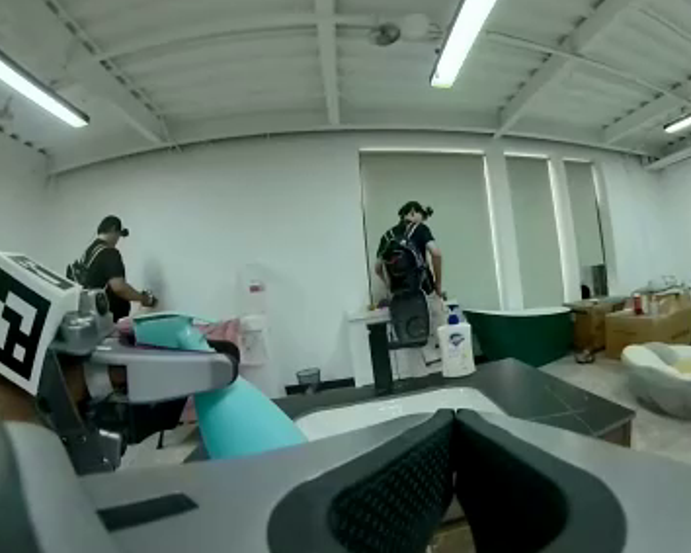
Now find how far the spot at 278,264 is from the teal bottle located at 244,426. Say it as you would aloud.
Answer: Three hundred two centimetres.
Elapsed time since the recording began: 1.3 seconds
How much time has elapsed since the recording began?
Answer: The elapsed time is 1.3 seconds.
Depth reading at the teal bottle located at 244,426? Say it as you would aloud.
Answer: Twenty-two centimetres.
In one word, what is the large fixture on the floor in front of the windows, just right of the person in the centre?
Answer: Bathtub
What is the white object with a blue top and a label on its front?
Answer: It is a pump bottle.
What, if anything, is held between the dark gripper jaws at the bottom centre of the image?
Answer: Nothing visible
